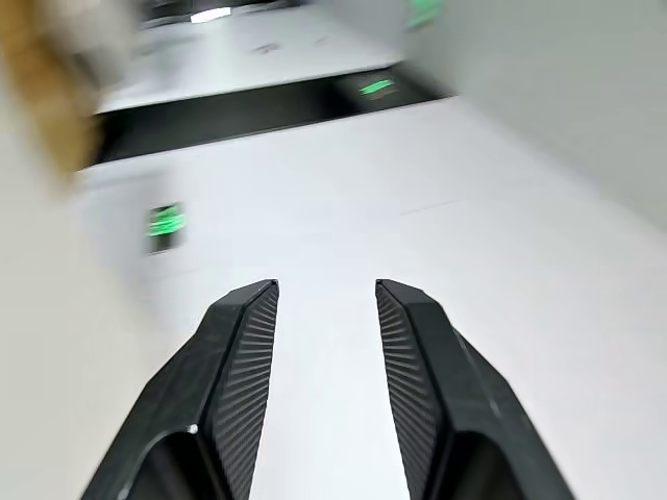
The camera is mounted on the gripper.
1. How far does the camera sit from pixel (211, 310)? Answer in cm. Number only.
7.7
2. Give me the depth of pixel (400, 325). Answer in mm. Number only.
73
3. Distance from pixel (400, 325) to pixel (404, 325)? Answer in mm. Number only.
2
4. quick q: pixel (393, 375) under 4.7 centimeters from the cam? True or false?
false
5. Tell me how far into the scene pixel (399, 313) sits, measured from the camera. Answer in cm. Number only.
7.5
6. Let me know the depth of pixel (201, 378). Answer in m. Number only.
0.060
